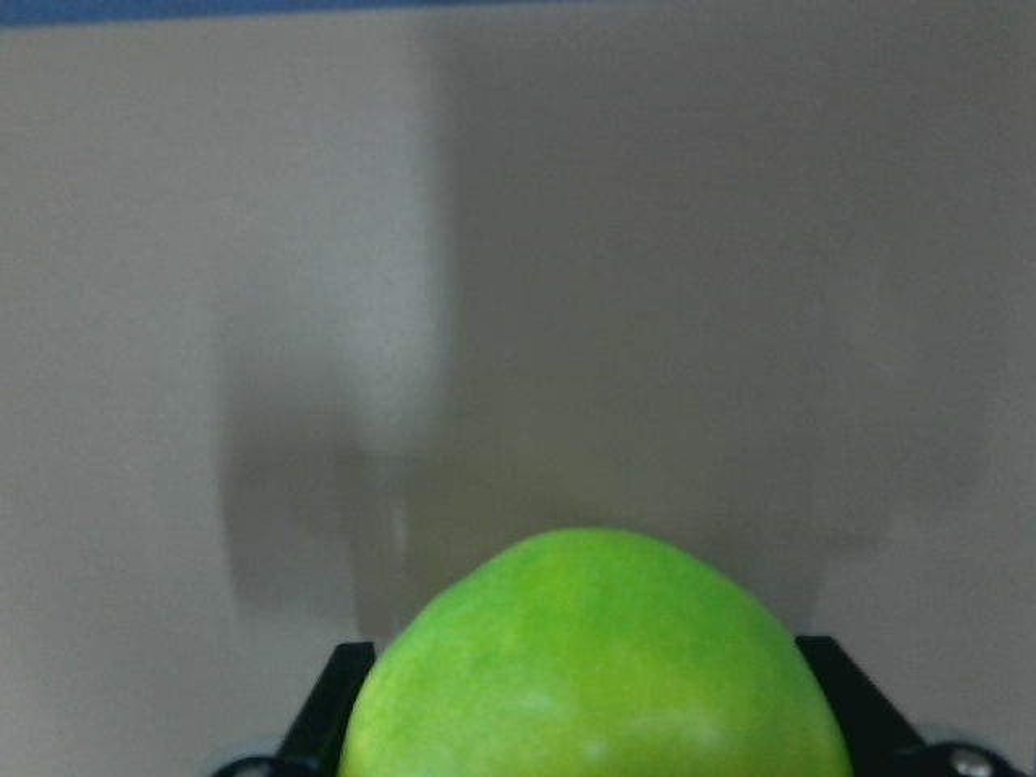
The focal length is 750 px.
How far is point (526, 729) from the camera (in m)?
0.114
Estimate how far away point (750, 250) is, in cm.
13.4
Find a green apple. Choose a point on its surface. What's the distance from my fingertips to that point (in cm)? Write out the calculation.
Where the fingertips would meet: at (580, 660), depth ≈ 16.0 cm
Green apple: at (594, 654), depth ≈ 11.8 cm
Forward = object depth - fingertip depth = 11.8 - 16.0 = -4.2 cm
Right of the fingertips ≈ -0.1 cm
Down from the fingertips ≈ -1.6 cm
Straight-line distance = √(forward² + right² + down²) = √((-4.2)² + (-0.1)² + (-1.6)²) = 4.5 cm
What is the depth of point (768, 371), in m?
0.140
